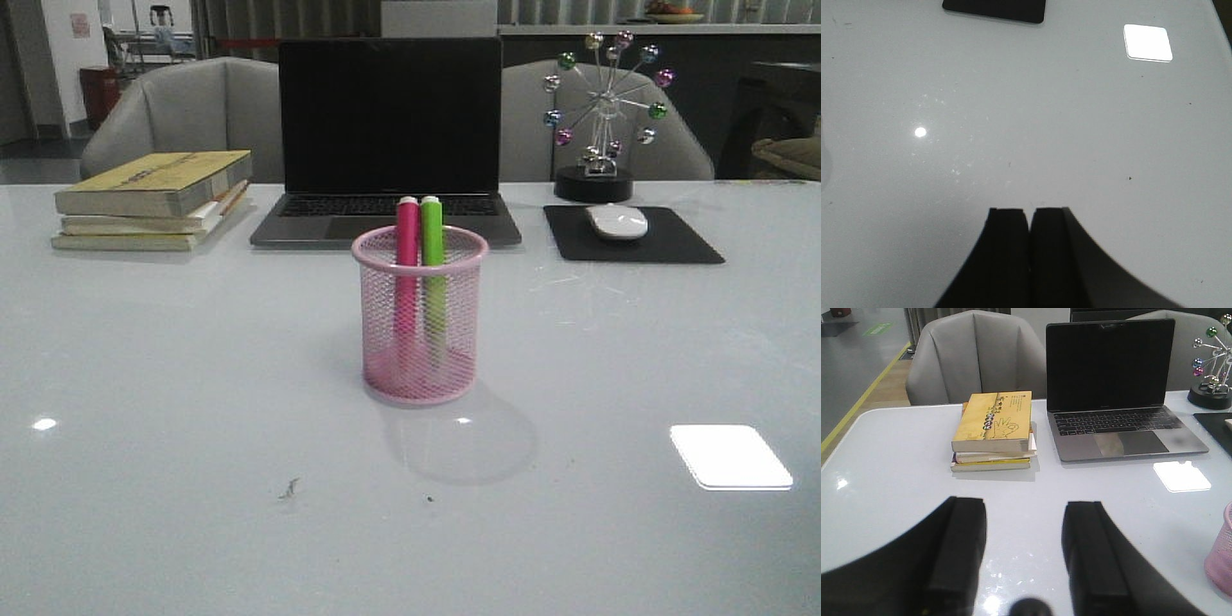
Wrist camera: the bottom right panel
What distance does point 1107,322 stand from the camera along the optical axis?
0.710m

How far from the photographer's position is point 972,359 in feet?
3.493

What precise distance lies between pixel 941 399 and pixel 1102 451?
2.012ft

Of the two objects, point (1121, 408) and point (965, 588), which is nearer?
point (965, 588)

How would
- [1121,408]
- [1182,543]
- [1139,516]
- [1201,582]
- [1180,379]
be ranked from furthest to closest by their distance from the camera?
[1180,379] > [1121,408] > [1139,516] > [1182,543] > [1201,582]

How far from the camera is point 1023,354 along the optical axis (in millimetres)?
1043

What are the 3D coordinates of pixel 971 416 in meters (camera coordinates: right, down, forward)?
(-0.118, -0.067, 0.663)

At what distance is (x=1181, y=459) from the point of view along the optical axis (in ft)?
2.061

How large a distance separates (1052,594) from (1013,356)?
2.723 ft

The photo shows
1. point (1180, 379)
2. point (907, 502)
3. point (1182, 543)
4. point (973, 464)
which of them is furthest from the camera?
point (1180, 379)

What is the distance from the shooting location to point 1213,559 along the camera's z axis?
407mm

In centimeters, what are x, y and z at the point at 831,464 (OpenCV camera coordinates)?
(-39.0, 3.4, 63.3)

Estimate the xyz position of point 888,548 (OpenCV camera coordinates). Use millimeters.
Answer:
(-35, 26, 80)

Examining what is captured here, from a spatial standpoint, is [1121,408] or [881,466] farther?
[1121,408]

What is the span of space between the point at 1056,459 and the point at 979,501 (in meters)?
0.531

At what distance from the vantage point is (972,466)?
1.973ft

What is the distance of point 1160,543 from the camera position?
0.461 meters

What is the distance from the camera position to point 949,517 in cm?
10.1

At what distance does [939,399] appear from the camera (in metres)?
1.033

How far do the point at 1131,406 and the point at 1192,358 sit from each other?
37.9cm

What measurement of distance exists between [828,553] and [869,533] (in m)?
0.059

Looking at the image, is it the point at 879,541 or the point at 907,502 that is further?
the point at 907,502

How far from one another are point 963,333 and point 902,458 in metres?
0.560
